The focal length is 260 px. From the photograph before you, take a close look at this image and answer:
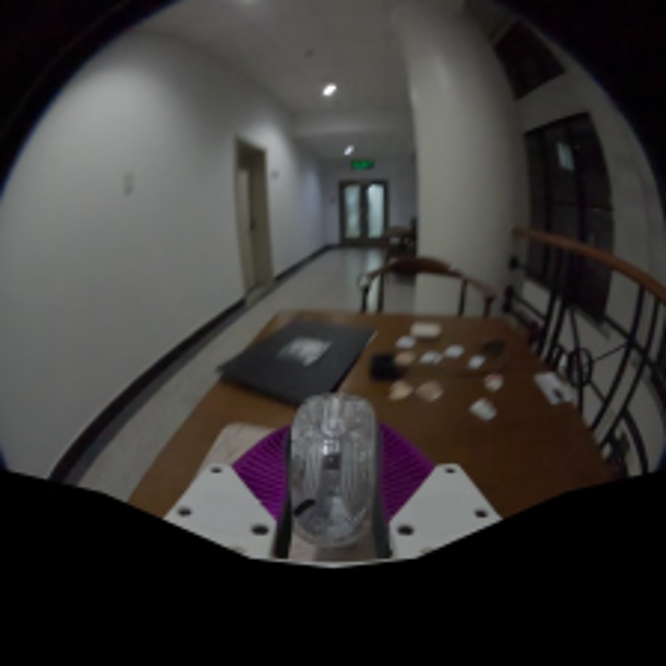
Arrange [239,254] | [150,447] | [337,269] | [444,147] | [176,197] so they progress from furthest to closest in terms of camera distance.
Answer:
[337,269]
[239,254]
[176,197]
[444,147]
[150,447]

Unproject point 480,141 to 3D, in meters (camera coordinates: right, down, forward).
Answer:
(0.867, -1.128, 1.013)

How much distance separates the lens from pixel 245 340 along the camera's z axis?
234.8 cm

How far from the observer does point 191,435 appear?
0.332 m

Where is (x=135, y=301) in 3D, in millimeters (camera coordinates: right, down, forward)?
(-1434, -219, 1462)

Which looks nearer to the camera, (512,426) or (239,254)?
(512,426)

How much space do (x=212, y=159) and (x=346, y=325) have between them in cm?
245.1

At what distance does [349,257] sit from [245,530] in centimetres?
640.3

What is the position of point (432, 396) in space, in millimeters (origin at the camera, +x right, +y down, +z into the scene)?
(169, 110, 412)

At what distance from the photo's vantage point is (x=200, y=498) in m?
0.070

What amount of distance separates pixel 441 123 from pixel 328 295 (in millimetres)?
2603

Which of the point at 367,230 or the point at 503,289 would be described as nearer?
the point at 503,289

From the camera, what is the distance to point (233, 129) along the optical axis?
205.2 cm

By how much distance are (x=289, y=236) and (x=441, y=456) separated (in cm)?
459.8

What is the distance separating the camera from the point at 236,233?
2.718 metres

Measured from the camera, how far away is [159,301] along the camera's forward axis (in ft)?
5.654

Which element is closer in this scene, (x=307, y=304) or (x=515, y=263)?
(x=515, y=263)

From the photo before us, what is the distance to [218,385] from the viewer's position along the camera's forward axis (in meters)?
0.456

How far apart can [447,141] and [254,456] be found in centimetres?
179.1

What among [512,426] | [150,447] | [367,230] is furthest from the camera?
[367,230]

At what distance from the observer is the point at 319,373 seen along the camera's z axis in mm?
470

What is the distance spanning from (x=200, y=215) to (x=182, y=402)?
5.527 ft

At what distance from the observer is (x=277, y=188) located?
3.556 meters
